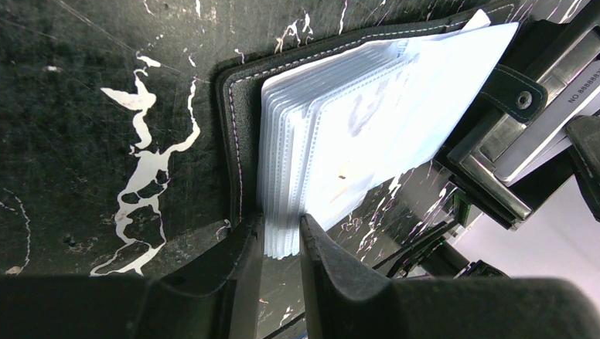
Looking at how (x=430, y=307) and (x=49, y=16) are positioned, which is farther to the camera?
(x=49, y=16)

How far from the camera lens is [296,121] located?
0.331ft

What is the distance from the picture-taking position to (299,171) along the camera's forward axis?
0.119 m

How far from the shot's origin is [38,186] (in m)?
0.083

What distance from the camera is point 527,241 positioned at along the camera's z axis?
0.734m

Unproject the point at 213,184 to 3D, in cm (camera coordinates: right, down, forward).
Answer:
(-3.3, 0.6, 12.7)

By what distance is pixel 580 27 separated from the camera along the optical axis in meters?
0.197

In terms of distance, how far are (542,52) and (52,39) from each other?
0.868 feet

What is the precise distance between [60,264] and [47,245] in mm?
11

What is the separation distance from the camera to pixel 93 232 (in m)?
0.104

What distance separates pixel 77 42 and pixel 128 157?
0.035m

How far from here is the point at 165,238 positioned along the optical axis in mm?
129

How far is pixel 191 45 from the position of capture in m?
0.087

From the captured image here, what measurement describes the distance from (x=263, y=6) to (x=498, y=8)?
0.492ft

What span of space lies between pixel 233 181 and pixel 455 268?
0.505 m

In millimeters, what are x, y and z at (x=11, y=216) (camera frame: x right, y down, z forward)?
(-76, 12, 83)

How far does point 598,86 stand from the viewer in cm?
20.9

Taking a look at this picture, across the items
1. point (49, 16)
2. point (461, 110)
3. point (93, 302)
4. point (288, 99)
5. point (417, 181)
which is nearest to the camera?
point (93, 302)

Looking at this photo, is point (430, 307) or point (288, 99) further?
point (288, 99)

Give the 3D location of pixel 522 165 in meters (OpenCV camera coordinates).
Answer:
(0.144, -0.002, 0.222)

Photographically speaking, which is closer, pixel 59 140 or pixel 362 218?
pixel 59 140

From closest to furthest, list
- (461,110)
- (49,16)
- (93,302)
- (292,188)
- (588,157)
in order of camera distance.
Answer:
1. (93,302)
2. (49,16)
3. (292,188)
4. (461,110)
5. (588,157)
